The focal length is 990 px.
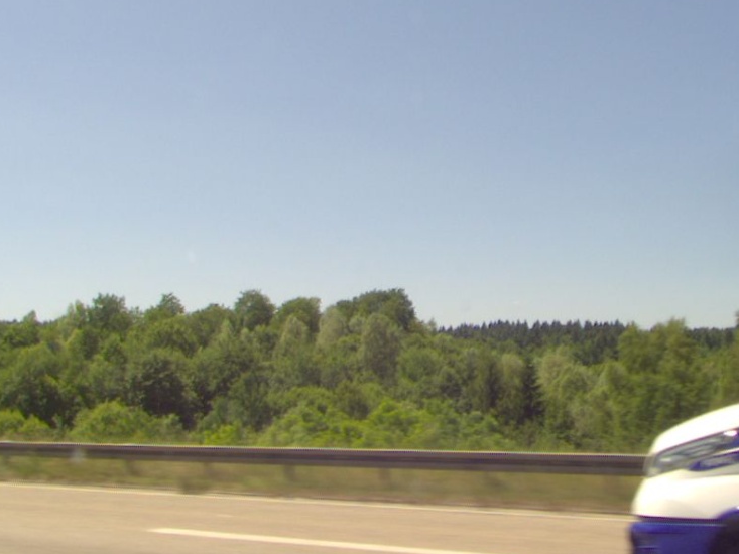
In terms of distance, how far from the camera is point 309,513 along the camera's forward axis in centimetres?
1390

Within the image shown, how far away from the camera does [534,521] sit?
12.8m

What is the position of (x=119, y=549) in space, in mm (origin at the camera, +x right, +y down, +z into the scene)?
(-2635, 2760, 10233)

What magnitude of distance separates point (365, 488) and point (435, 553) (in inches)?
250

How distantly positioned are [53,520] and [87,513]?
3.24 ft

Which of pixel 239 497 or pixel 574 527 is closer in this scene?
pixel 574 527

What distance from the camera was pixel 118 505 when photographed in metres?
15.0

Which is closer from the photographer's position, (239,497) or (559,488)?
(559,488)

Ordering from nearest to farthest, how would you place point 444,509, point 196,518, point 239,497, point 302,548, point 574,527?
1. point 302,548
2. point 574,527
3. point 196,518
4. point 444,509
5. point 239,497

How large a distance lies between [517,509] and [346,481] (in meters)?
3.42

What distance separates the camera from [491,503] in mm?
14637

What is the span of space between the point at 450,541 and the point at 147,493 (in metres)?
8.30

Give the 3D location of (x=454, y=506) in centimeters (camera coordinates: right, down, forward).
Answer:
(130, 338, 1489)

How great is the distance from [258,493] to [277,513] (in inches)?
131

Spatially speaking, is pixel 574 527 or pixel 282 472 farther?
pixel 282 472

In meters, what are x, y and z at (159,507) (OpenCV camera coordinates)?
(-3.17, 3.34, 14.72)

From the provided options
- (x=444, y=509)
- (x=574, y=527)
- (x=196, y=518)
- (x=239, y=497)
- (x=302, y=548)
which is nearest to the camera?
(x=302, y=548)

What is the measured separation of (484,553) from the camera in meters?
9.83

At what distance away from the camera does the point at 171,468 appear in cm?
1932

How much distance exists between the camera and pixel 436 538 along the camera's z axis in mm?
11062

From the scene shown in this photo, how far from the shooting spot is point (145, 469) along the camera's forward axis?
19.4 meters

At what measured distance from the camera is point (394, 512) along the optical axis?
45.9 ft

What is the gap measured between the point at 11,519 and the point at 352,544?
5357mm
